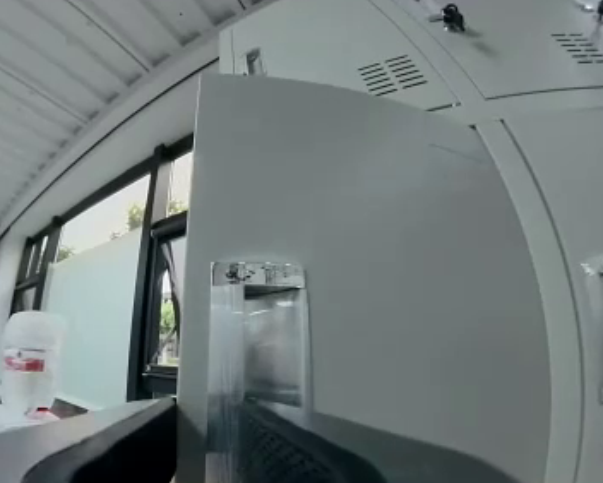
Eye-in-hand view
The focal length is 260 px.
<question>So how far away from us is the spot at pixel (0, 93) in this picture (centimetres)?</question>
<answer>Around 92.9 centimetres.</answer>
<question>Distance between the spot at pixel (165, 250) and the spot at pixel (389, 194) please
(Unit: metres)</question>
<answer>Around 1.430 metres.</answer>
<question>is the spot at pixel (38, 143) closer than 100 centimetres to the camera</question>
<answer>No.</answer>
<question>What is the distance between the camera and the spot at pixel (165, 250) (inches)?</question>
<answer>Around 52.4 inches.</answer>
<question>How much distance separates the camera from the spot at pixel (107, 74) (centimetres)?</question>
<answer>Around 127.2 centimetres.</answer>
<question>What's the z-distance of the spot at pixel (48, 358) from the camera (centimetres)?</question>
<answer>Around 66.6 centimetres.</answer>
